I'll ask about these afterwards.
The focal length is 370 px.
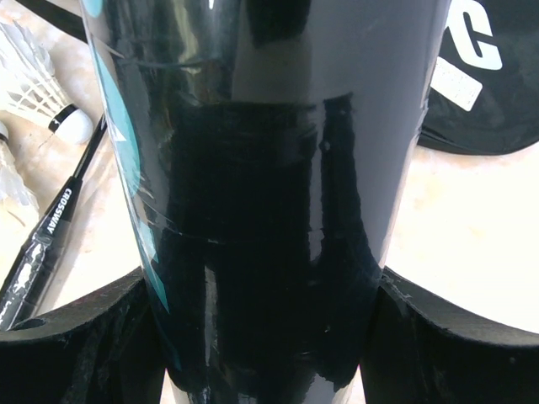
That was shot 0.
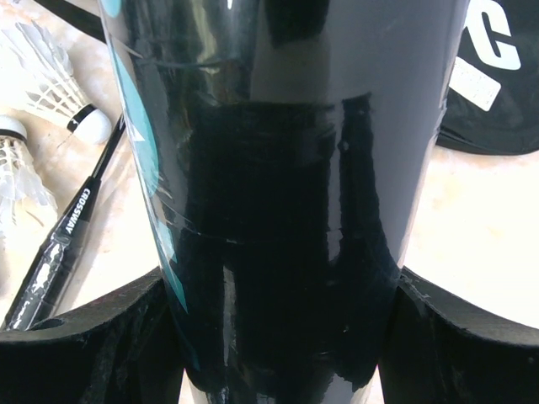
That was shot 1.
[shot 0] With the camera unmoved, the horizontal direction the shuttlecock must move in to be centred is right.
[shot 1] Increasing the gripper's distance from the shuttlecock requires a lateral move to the right.
